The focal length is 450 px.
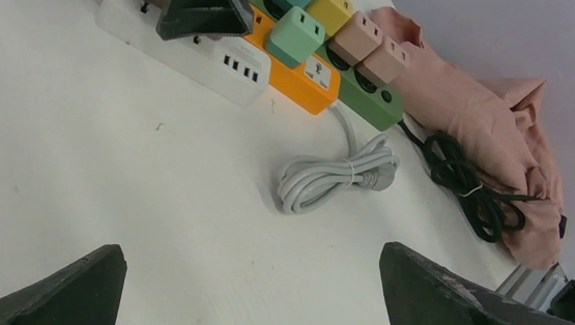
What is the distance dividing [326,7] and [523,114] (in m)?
0.375

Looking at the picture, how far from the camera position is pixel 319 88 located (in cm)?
47.7

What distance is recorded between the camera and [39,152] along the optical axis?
296 millimetres

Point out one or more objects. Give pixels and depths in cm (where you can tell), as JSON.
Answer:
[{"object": "teal plug", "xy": [294, 35], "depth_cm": 42.6}, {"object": "green strip", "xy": [376, 105], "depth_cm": 54.0}, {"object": "orange strip", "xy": [298, 82], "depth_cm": 46.8}, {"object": "coiled grey cable", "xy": [329, 177]}, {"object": "pink cloth", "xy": [485, 113], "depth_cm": 60.1}]

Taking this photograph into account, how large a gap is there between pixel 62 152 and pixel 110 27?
12.3 cm

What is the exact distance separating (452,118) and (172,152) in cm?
38.7

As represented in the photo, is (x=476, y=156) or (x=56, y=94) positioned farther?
(x=476, y=156)

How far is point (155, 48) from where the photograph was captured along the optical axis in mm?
385

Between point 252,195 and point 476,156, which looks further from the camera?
point 476,156

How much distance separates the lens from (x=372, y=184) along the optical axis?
18.54 inches

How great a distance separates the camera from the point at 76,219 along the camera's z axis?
0.959ft

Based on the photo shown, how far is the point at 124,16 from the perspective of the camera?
14.21 inches

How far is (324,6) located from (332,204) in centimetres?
20.4

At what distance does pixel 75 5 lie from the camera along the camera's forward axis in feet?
1.198

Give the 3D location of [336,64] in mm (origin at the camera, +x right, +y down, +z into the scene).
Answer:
(53, -109, 516)

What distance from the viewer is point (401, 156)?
0.578 meters

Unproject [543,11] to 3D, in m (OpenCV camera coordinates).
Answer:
(0.371, -0.218, 0.692)

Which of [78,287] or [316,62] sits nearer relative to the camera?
[78,287]
